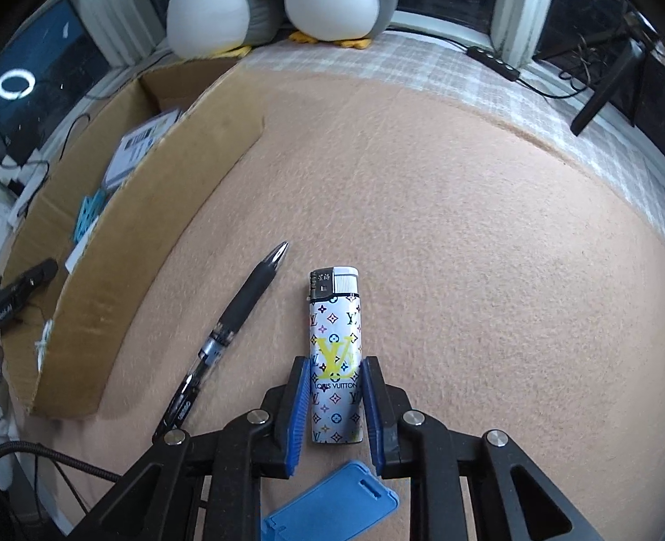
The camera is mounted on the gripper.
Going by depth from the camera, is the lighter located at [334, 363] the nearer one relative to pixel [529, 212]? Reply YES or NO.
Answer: YES
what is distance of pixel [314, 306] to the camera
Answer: The distance between the lens and pixel [314, 306] is 11.8 cm.
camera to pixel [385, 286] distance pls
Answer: Pixel [385, 286] sits 13.8 cm from the camera.
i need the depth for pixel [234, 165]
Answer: Along the camera's viewing axis, pixel [234, 165] is 17.9 cm out.
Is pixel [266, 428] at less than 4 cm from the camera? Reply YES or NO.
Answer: NO
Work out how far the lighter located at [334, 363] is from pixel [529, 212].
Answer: A string stretched from the lighter located at [334, 363] to pixel [529, 212] would measure 15.4 cm.
